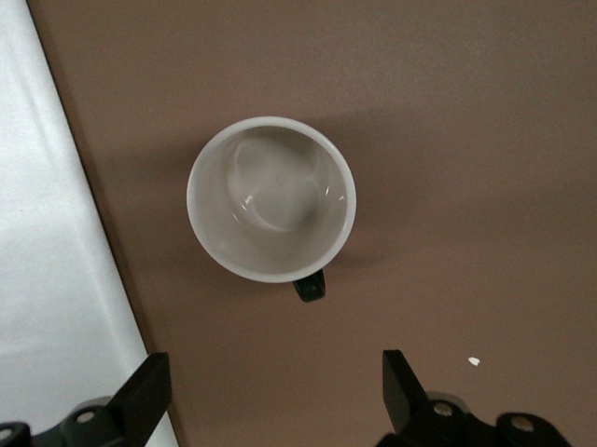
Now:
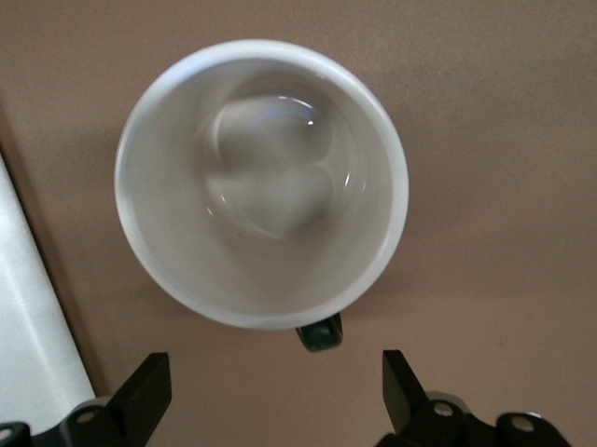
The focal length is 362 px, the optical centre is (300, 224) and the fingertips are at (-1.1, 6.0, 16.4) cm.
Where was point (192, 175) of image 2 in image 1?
[223, 191]
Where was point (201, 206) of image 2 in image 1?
[230, 212]
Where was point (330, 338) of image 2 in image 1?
[317, 292]
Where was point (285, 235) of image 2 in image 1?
[286, 228]
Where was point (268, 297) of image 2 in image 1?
[276, 265]
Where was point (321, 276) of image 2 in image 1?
[310, 251]
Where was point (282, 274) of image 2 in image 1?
[285, 253]
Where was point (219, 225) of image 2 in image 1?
[241, 224]
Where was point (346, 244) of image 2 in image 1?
[326, 231]
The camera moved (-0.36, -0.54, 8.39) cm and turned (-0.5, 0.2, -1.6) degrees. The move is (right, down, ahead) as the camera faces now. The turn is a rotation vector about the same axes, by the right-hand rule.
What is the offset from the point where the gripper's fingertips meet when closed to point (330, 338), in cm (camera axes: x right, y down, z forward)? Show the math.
In image 1: (317, 292)
Lens distortion: small
Corrected for the turn = (317, 292) rotated by (0.5, -0.2, 1.6) degrees = (314, 289)
Shift in y = 289 − 338 = -49 px
Pixels from centre = 289 − 224 = 65 px
Depth = (focal length × move down − pixels from centre × move ahead) / shift = (362 × (-0.54) − 65 × 8.39) / (-49) = (-195.48 − 545.35) / (-49) = -740.83 / (-49) = 15.1 cm
Right of the camera = (x − centre x) × depth / focal length = (330 − 300) × 15.1 / 362 = 1.3 cm
Down from the camera = (y − centre y) × depth / focal length = (338 − 224) × 15.1 / 362 = 4.8 cm
From the fingertips = (right, down, depth) − fingertips = (1.3, 4.8, 15.1) − (-1.1, 6.0, 16.4) = (2.4, -1.2, -1.3) cm
If I closed now, would that point be between the fingertips? maybe
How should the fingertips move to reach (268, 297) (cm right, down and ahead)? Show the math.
In image 1: (276, 265)
Lens distortion: small
Corrected for the turn = (276, 265) rotated by (0.5, -0.2, 1.6) degrees = (274, 261)
Shift in y = 261 − 297 = -36 px
Pixels from centre = 261 − 224 = 37 px
Depth = (focal length × move down − pixels from centre × move ahead) / shift = (362 × (-0.54) − 37 × 8.39) / (-36) = (-195.48 − 310.43) / (-36) = -505.91 / (-36) = 14.1 cm
Right of the camera = (x − centre x) × depth / focal length = (268 − 300) × 14.1 / 362 = -1.2 cm
Down from the camera = (y − centre y) × depth / focal length = (297 − 224) × 14.1 / 362 = 2.8 cm
From the fingertips = (right, down, depth) − fingertips = (-1.2, 2.8, 14.1) − (-1.1, 6.0, 16.4) = (-0.1, -3.2, -2.3) cm
If I closed now, would that point be between the fingertips? no
